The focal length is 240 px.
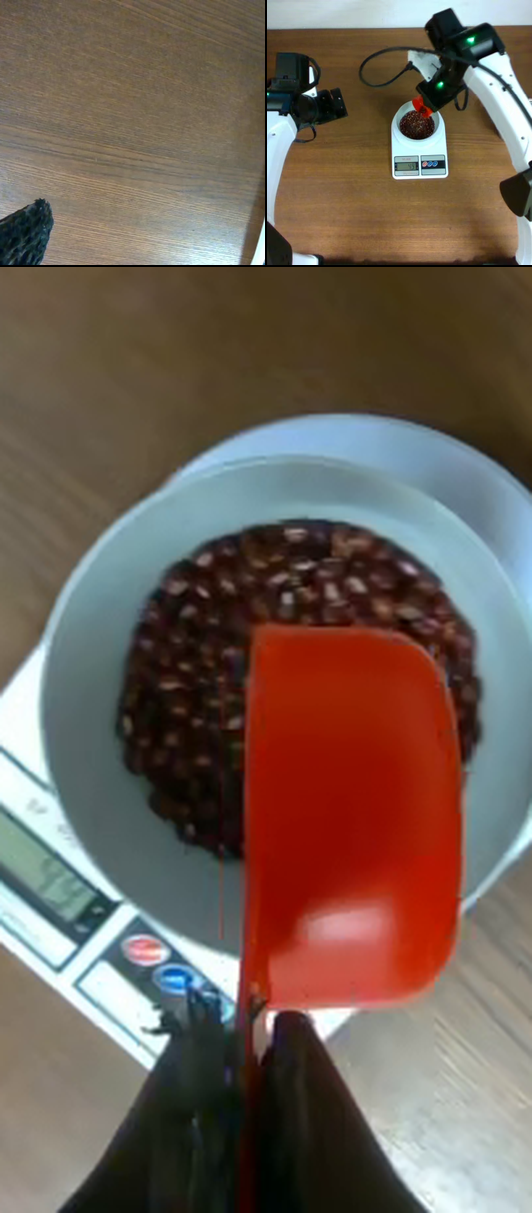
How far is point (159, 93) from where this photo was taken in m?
0.254

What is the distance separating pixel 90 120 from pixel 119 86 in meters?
0.046

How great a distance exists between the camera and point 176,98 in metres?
0.255

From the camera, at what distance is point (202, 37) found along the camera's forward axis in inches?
9.89

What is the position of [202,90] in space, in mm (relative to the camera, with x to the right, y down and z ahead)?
(77, -47, 255)

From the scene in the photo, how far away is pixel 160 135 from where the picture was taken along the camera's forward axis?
25.7cm

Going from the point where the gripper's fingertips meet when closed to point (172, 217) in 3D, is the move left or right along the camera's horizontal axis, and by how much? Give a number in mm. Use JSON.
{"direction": "right", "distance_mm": 32}

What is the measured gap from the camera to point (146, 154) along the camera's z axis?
10.17 inches

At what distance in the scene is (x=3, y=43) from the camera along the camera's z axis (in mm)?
248

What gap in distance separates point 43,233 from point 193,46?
22.7 centimetres

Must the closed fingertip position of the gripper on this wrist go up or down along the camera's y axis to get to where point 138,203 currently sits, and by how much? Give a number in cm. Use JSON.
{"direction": "down", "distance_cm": 4.3}

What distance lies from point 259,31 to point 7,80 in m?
0.270

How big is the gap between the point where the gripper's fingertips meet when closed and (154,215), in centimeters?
17.9

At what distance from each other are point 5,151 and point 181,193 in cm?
18.5

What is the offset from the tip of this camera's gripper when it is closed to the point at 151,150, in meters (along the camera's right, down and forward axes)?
(0.008, -0.015, 0.164)

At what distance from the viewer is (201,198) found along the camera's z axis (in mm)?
263

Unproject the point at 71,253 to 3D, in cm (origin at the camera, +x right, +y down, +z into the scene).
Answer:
(-6.3, 12.8, 26.3)

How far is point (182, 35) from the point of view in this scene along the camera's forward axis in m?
0.251

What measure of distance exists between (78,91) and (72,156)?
0.218 feet

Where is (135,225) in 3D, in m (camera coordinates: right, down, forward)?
(0.004, 0.102, 0.263)

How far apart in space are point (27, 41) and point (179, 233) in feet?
0.835

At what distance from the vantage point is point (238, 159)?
0.261 meters
